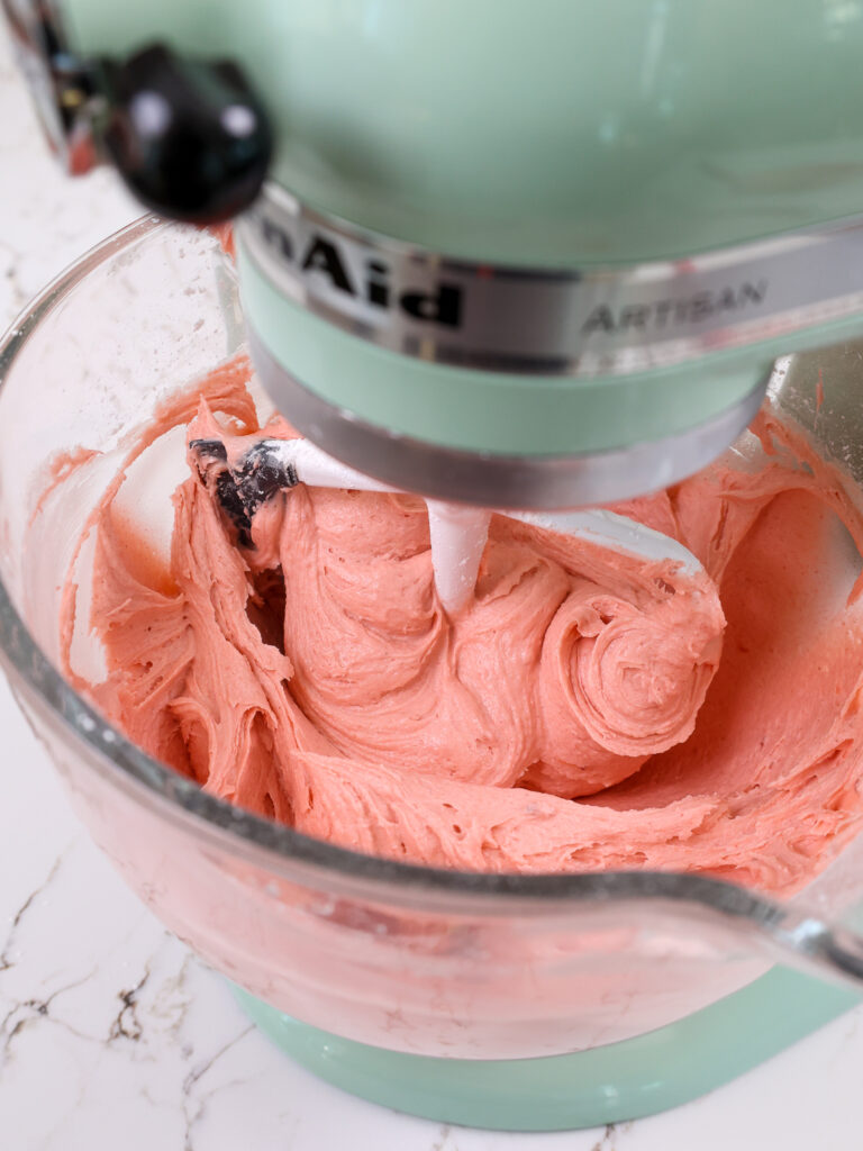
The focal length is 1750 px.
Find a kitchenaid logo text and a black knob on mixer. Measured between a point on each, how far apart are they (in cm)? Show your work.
Kitchenaid logo text: at (366, 283), depth ≈ 34.6 cm
Black knob on mixer: at (185, 135), depth ≈ 31.6 cm
Difference in the image plane ≈ 3.8 cm
Depth difference = 34.6 - 31.6 = 3.0 cm
Distance = sqrt(difference in the image plane^2 + depth difference^2) = sqrt(3.8^2 + 3.0^2) = 4.8 cm
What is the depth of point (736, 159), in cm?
33.1
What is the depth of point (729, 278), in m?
0.35
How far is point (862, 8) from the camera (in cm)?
32.7
